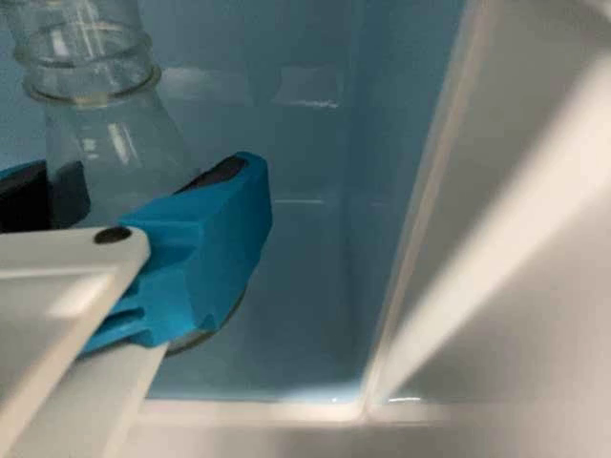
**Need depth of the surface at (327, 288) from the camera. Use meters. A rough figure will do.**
0.20

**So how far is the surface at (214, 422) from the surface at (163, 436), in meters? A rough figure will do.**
0.02

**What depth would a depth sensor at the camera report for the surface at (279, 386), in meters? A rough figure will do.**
0.17

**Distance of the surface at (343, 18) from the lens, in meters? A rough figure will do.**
0.18

